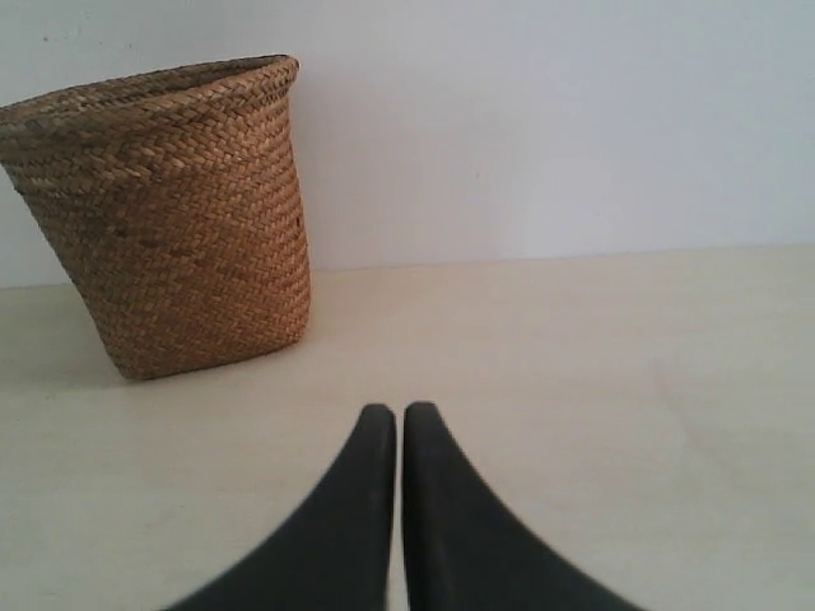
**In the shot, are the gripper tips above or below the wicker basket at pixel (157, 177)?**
Below.

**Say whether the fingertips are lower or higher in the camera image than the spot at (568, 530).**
Higher.

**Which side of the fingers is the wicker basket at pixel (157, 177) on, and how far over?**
173 millimetres left.

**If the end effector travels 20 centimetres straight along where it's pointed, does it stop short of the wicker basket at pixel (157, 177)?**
Yes.

